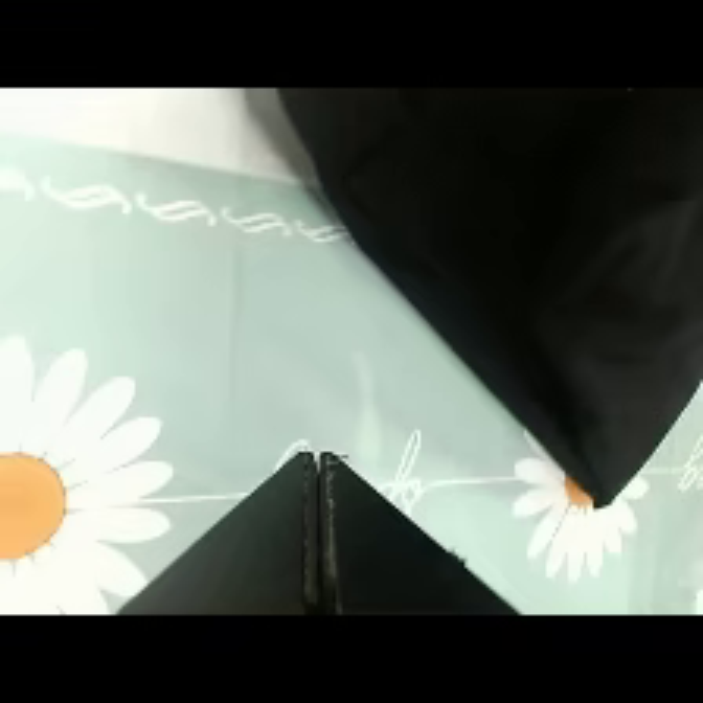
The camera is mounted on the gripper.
i need the depth for the spot at (23,127)
Reply in plain English.
Answer:
25.6 cm.
Report the depth value at the spot at (337,252). Reply in plain English.
Answer:
Estimated at 32.8 cm.
What's the range from the camera to the spot at (393,450)? Reply in plain English.
Answer:
Maybe 35.0 cm.
How far is the spot at (459,422) from me, looking through this camera? Reply in plain English.
Answer:
I'd estimate 37.1 cm.
